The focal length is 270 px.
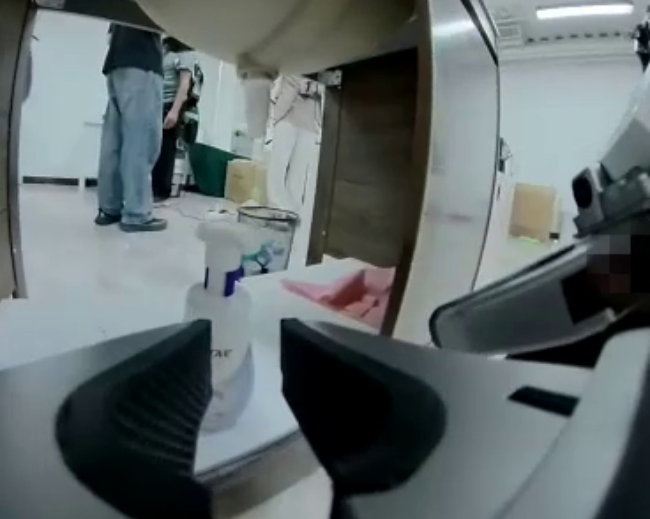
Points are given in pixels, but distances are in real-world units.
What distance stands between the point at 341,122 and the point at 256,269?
1.855ft

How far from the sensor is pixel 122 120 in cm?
97.6

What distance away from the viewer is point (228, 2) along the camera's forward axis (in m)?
0.203

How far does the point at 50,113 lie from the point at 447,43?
362.5 cm

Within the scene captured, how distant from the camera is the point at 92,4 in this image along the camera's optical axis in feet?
0.652

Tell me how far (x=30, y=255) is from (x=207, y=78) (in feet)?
11.567

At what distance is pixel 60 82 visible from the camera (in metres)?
1.551

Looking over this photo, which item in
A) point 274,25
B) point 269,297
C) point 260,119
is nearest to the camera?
point 274,25

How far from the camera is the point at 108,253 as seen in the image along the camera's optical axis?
857mm

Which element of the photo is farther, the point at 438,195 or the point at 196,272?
the point at 196,272

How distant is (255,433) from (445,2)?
442 mm

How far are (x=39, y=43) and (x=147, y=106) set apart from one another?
2638mm

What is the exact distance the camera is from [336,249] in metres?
0.784

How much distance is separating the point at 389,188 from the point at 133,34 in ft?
4.747

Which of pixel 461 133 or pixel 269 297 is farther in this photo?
pixel 269 297

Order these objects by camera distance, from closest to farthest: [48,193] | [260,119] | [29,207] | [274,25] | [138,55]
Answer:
[274,25], [260,119], [138,55], [29,207], [48,193]

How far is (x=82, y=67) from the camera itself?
1667 millimetres

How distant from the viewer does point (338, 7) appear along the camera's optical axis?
23.5 cm

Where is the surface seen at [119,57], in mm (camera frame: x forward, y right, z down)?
(810, -985, -1001)

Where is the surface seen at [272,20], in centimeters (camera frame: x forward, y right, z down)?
(23.6, -4.3, -28.2)

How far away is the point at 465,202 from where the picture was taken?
0.345 metres

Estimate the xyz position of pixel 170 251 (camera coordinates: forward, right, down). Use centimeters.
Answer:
(104.5, -66.4, -1.1)

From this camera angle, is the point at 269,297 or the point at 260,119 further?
the point at 269,297
